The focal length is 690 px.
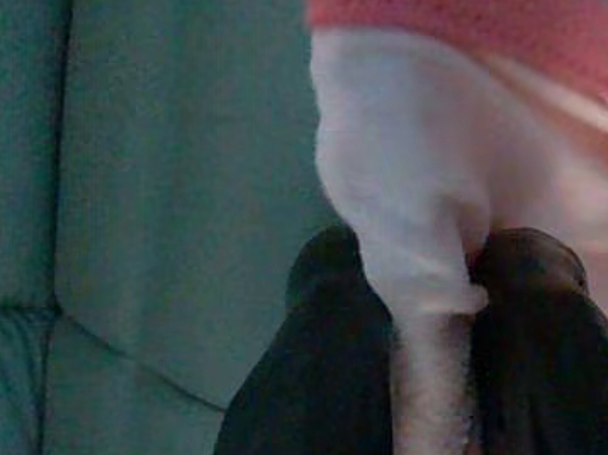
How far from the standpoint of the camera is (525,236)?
73 millimetres

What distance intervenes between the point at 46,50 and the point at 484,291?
909mm

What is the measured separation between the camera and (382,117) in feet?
0.221

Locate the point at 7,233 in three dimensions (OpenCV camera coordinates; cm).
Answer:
(-35.9, 0.7, 88.2)

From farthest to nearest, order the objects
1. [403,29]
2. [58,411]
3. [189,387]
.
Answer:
1. [58,411]
2. [189,387]
3. [403,29]

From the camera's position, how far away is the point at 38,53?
2.895 feet

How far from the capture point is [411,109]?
68mm

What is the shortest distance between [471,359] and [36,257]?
2.917 ft

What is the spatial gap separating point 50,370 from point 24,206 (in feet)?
0.669

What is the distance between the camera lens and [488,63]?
0.077m

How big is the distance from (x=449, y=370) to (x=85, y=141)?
78.3 centimetres

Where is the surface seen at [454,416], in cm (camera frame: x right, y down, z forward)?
(1.7, 2.2, 7.7)

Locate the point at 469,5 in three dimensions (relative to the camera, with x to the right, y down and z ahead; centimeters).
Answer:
(1.8, -2.4, 7.2)

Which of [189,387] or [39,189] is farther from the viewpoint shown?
[39,189]

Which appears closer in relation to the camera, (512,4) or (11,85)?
(512,4)

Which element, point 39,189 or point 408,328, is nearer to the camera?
point 408,328

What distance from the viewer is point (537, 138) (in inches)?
3.54

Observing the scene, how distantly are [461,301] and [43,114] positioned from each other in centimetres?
89.5

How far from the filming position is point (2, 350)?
879 millimetres

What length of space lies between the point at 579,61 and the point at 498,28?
0.051 feet

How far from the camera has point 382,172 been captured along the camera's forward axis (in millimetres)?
68

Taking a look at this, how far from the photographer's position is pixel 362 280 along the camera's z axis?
69mm

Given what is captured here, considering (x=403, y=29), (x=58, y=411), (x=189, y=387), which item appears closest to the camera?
(x=403, y=29)
